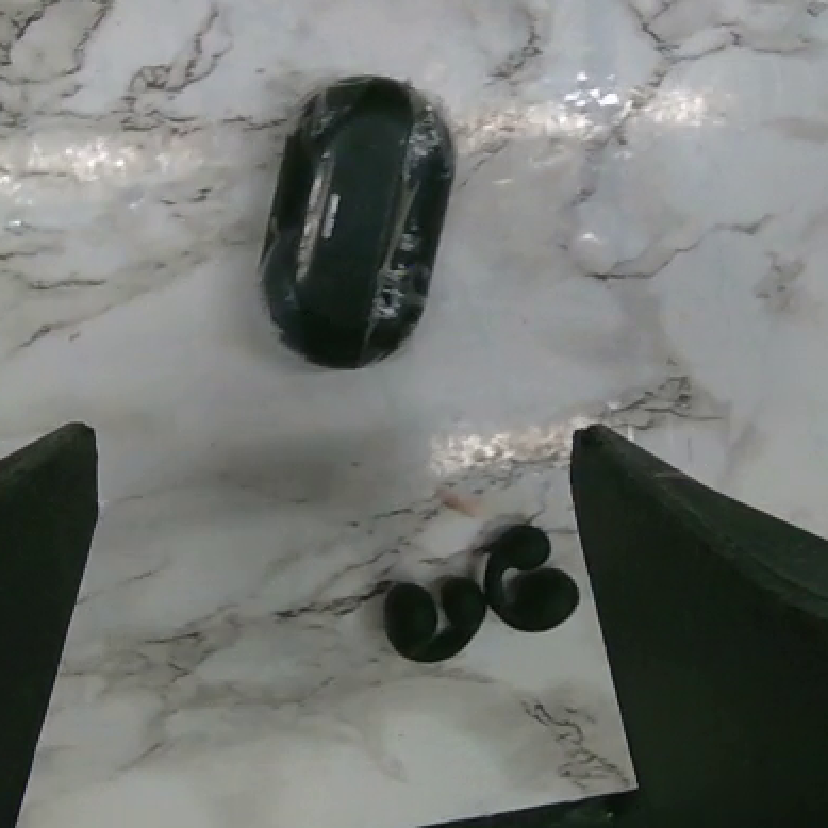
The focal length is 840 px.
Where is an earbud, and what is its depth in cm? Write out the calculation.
Location: (537, 599)
Endpoints: (498, 537), (552, 627)
Size in pixels = sqrt((552 - 498)^2 + (627 - 537)^2) = 105 px
True size ≈ 2.6 cm
Distance from the camera = focal length * true size / size in pixels = 840 * 2.6 / 105 = 20.8 cm
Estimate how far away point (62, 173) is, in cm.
19.5
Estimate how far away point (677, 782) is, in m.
0.099
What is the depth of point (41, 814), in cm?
21.0
